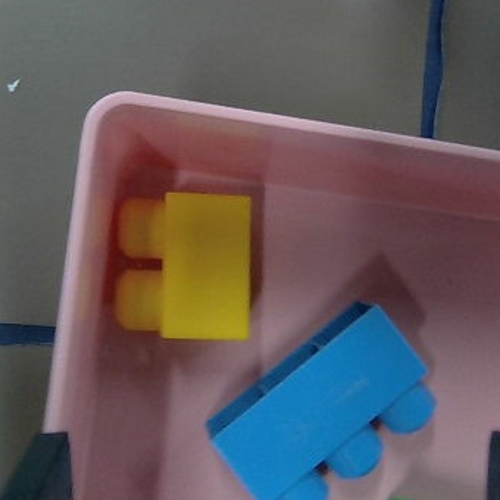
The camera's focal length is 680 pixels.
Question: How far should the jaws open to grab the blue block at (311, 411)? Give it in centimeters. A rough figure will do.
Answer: about 6cm

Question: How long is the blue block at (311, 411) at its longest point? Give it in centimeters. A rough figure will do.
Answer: about 9cm

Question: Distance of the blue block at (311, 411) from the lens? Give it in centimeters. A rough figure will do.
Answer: about 29cm

